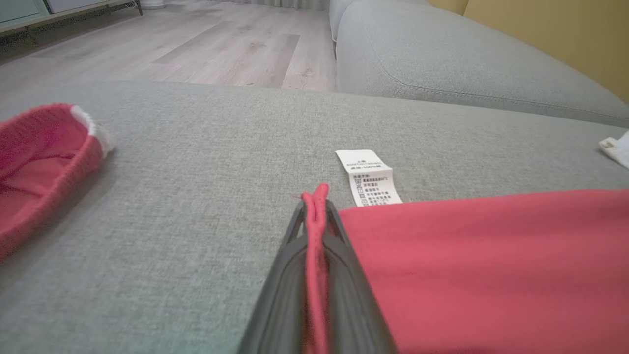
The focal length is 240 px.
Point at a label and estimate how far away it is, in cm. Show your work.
Location: (372, 186)
Endpoints: (350, 184), (391, 168)
Apparent size = √((391 − 350)² + (184 − 168)²) = 44 px
Physical size ≈ 2.6 cm
Distance from the camera = focal length × physical size / apparent size = 240 × 2.6 / 44 = 14.2 cm
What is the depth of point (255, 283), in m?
0.09
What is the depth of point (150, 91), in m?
0.22
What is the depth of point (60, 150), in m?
0.13
